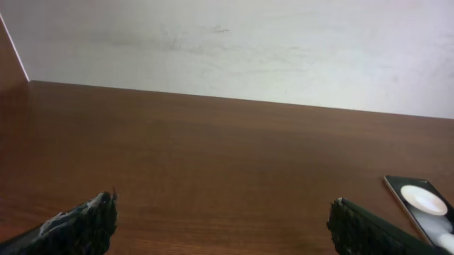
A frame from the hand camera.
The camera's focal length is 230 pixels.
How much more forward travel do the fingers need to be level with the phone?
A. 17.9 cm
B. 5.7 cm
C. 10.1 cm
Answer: A.
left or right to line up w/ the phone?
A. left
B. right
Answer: B.
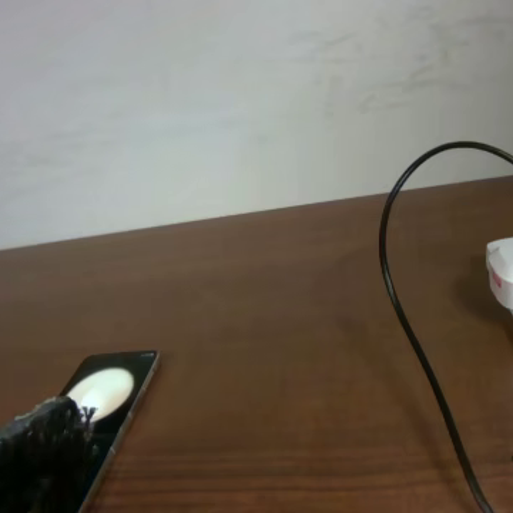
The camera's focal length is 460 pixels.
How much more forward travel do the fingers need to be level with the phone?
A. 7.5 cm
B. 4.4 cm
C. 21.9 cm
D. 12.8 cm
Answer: C.
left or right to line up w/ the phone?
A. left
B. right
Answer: A.
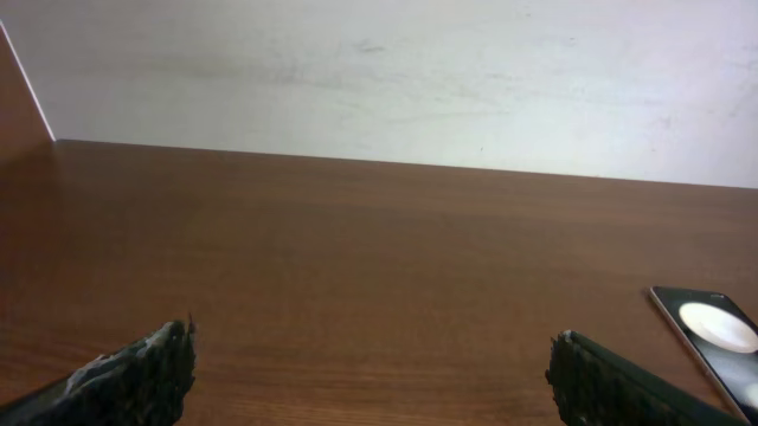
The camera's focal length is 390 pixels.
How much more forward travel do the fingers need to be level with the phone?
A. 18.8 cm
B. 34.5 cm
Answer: A.
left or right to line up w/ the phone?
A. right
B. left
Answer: A.
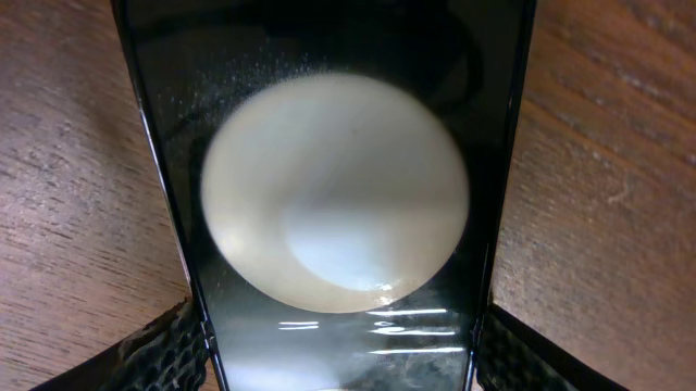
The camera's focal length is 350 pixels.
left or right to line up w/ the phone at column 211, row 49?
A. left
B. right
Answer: A.
